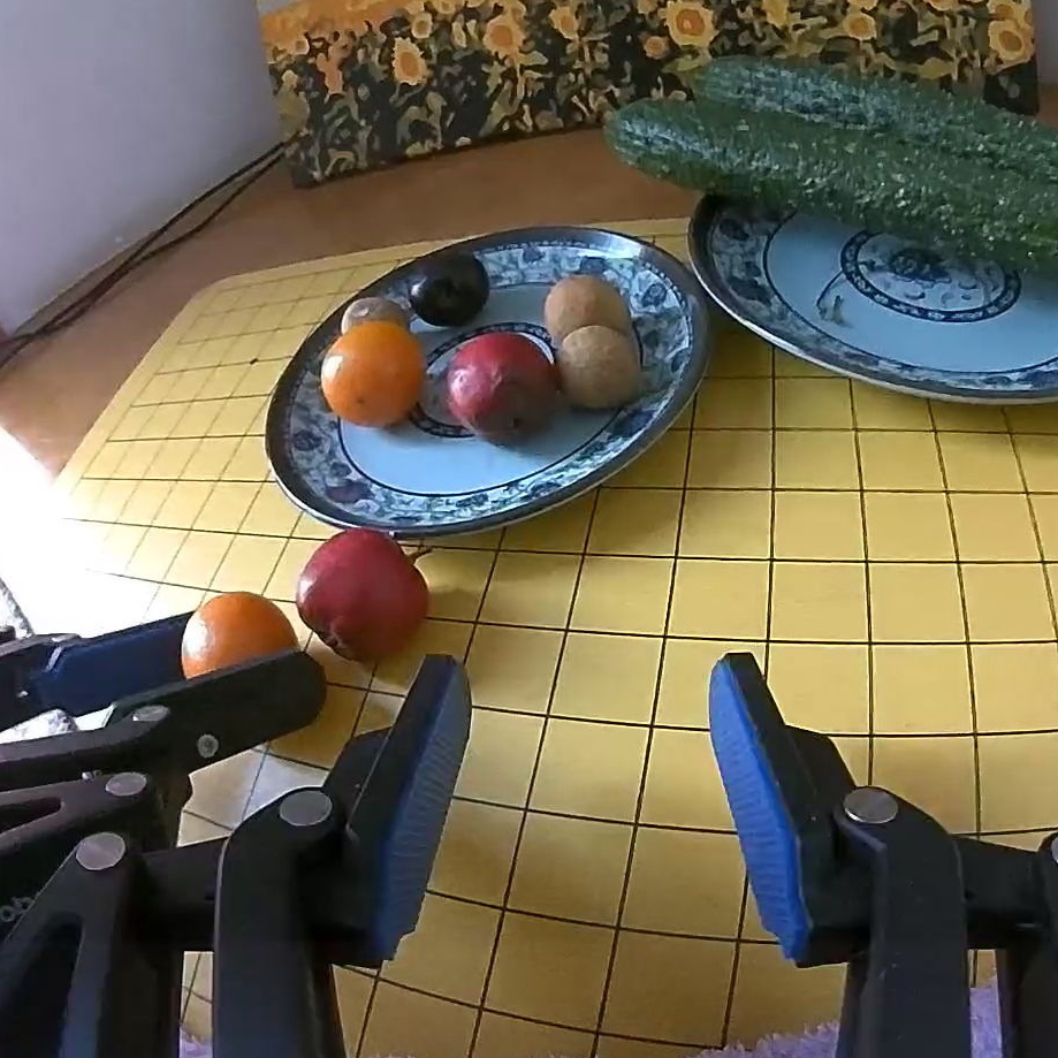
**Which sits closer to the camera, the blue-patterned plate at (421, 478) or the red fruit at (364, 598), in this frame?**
the red fruit

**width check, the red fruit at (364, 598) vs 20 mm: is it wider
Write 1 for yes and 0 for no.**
1

